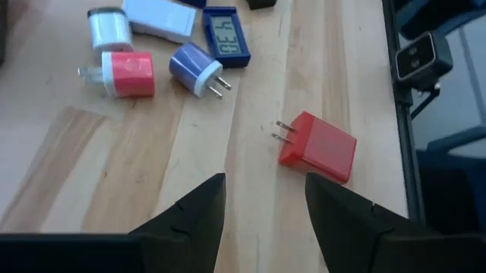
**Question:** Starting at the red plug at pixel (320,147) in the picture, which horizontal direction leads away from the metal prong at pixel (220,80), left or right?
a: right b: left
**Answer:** a

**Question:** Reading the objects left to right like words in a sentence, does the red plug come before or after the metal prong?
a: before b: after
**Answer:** b

